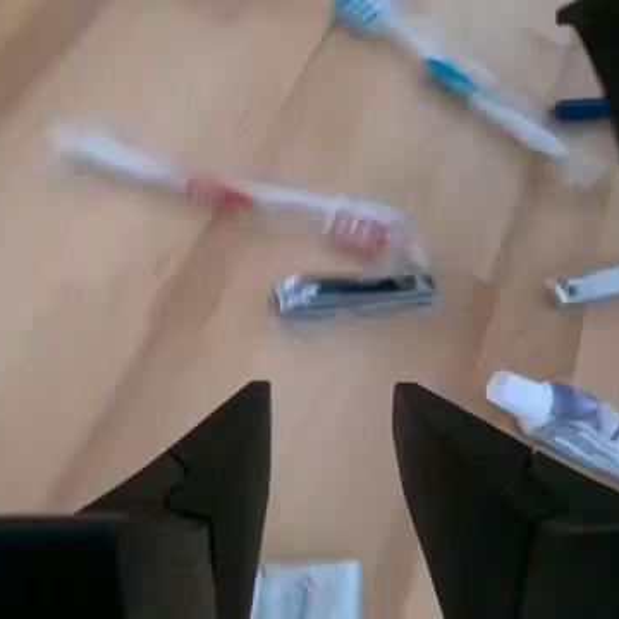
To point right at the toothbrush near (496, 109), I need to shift 4.2 inches right and 2.3 inches up.
